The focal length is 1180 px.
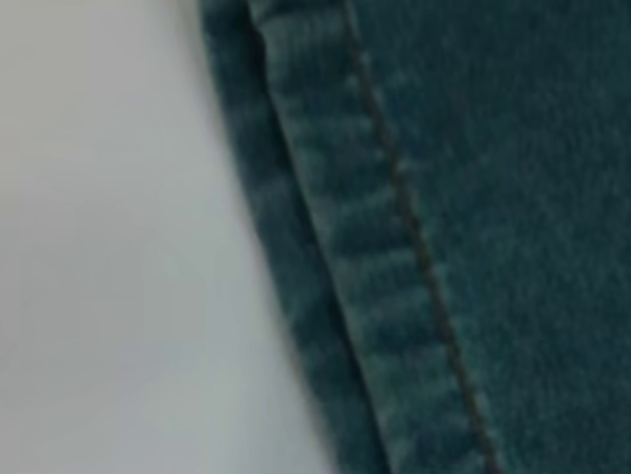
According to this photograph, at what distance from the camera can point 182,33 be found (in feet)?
0.698

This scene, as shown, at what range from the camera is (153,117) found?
0.209 m

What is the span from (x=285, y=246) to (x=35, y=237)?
0.140 feet

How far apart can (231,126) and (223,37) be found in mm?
15

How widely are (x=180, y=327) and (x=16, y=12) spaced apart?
0.064 meters

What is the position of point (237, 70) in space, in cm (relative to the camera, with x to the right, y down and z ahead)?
(-1.3, -2.9, 20.7)

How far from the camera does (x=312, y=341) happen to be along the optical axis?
19.8 centimetres

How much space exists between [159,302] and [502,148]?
6.4 centimetres

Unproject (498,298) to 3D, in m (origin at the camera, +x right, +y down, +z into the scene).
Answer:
(0.030, 0.010, 0.194)

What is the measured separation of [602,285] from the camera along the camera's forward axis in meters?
0.194

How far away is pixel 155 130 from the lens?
0.209 metres

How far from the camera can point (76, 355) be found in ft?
0.656

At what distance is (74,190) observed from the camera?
0.207 meters

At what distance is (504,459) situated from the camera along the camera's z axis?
0.188 metres

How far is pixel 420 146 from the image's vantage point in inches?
7.93

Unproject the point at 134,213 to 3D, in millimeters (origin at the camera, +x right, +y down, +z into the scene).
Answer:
(-31, -4, 205)

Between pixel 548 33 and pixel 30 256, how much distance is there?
0.318 feet
